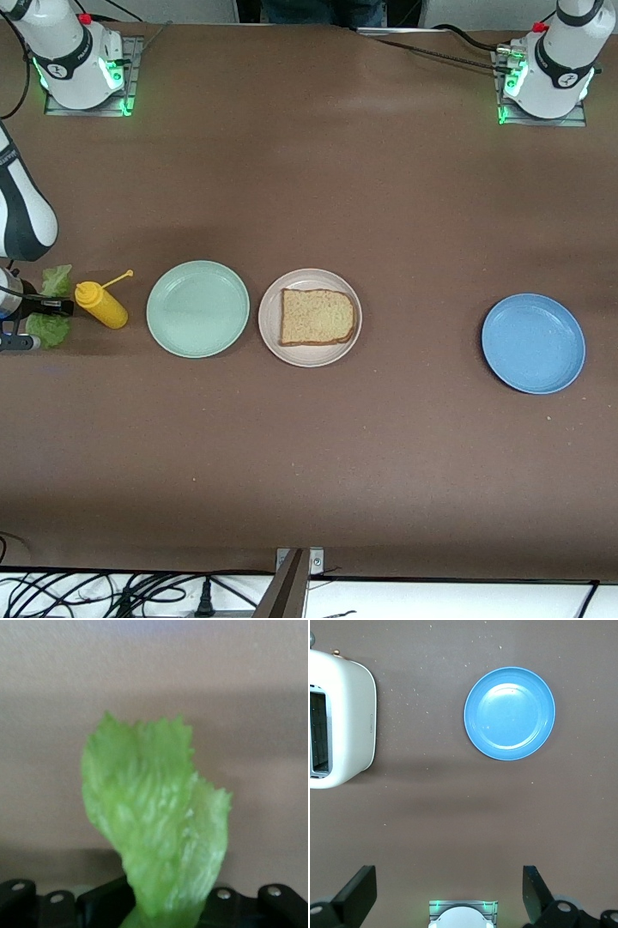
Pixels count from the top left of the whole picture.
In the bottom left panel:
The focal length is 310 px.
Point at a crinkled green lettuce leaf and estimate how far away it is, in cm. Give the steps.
Position in the image: (157, 820)
Endpoints: (98, 830), (227, 830)
Apparent size = 227 − 98 = 129 px
Real size ≈ 4.9 cm
Depth = focal length × real size ÷ apparent size = 310 × 4.9 ÷ 129 = 11.8 cm
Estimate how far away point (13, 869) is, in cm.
15.4
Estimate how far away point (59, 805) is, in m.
0.144
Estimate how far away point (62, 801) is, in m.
0.144
